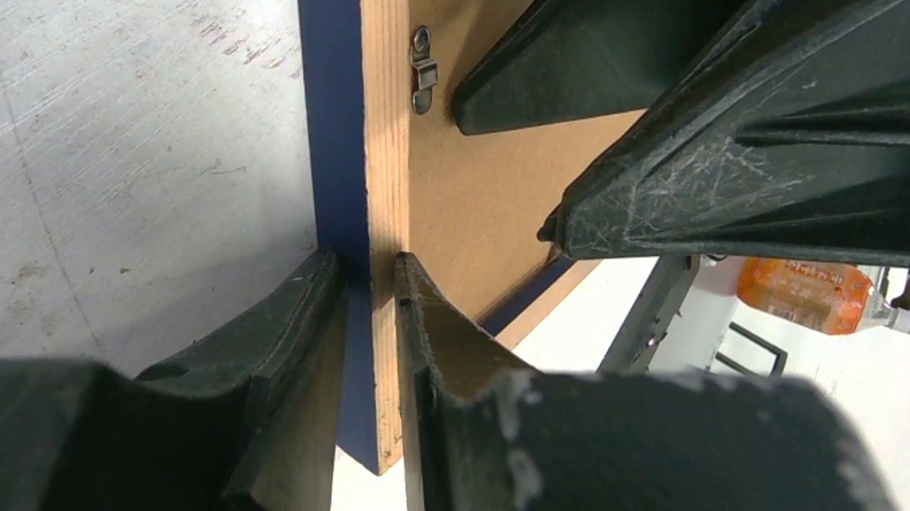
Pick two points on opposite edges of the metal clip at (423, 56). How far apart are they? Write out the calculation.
Physical size ≈ 2.2 cm
Endpoints: (423, 26), (425, 111)
Apparent size = √((425 - 423)² + (111 - 26)²) = 85 px
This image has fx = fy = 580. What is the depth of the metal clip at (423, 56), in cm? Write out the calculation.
Depth = focal length · physical size / apparent size = 580 · 2.2 / 85 = 15.0 cm
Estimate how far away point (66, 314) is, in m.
0.107
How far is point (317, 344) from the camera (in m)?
0.098
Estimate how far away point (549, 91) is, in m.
0.165
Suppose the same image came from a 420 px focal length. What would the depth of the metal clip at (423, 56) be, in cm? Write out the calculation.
Depth = focal length · physical size / apparent size = 420 · 2.2 / 85 = 10.9 cm
